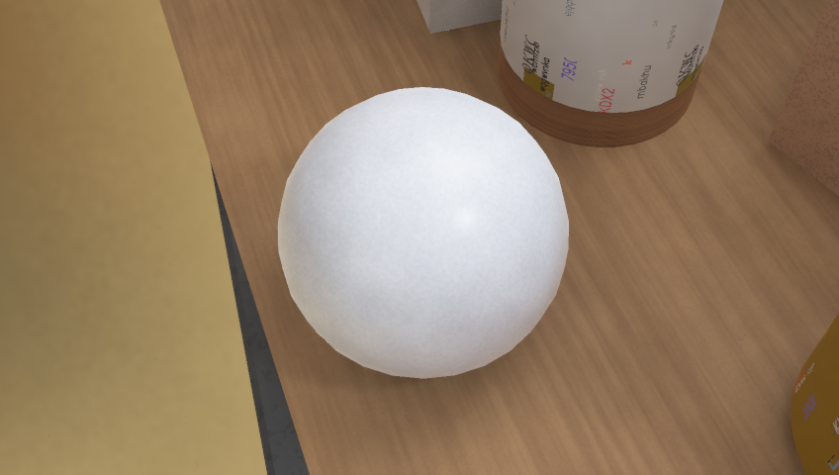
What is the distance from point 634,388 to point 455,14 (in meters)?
0.13

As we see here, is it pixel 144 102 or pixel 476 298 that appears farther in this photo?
pixel 144 102

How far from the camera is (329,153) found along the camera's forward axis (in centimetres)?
20.2

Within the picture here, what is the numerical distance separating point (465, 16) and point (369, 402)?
0.13 m

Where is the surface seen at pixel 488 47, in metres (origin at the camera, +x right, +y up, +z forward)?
(0.022, 0.060, 0.305)

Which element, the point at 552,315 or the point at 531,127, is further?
the point at 531,127

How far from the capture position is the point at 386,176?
19.2 cm

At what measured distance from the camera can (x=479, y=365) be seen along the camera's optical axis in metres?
0.21

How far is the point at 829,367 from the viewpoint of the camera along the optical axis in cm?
20.2

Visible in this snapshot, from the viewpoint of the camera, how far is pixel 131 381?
115.9cm

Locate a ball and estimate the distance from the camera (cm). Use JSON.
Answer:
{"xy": [422, 233], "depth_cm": 19.0}

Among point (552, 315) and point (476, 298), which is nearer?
point (476, 298)

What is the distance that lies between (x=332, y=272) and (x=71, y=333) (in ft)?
3.58

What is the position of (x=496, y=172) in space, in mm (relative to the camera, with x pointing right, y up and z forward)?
(16, 13, 195)

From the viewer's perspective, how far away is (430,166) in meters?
0.19

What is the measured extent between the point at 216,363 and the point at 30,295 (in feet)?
0.89

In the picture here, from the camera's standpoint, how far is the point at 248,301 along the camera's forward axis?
253 mm

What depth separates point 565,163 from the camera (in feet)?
0.91
